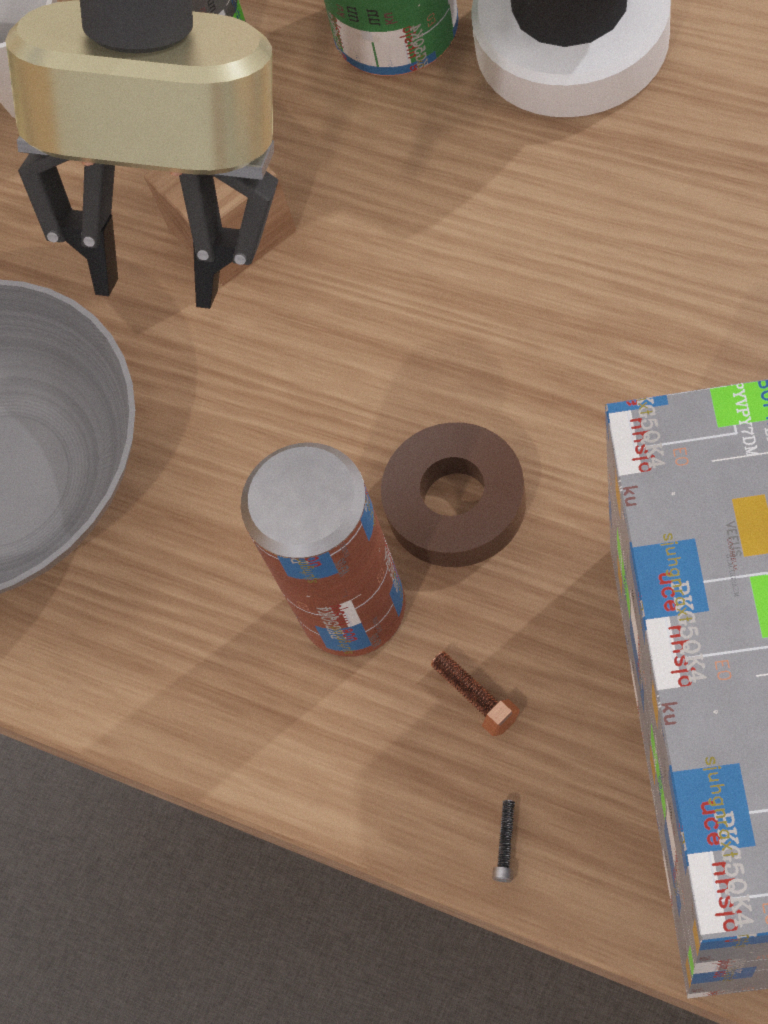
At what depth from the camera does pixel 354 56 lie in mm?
889

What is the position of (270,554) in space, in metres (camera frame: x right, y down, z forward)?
(-0.047, 0.018, 0.644)

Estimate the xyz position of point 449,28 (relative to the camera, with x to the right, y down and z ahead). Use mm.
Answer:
(37, -276, 886)

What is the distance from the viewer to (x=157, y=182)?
2.709 feet

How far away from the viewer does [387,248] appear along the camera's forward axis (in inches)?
33.46

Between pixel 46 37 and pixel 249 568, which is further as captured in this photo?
pixel 249 568

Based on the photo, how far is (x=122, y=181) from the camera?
2.939 feet

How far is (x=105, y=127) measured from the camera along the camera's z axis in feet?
1.857

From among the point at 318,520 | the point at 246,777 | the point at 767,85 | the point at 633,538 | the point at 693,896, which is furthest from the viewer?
the point at 767,85

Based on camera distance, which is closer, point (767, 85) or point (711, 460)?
point (711, 460)

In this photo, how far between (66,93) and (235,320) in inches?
11.48

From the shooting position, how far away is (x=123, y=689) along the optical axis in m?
0.766

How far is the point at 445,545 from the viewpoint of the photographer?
0.751 m

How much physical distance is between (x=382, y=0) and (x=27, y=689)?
41.0 centimetres

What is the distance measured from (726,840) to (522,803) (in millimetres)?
180

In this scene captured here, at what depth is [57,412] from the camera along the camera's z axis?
0.830 metres

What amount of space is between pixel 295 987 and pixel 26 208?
92.3cm
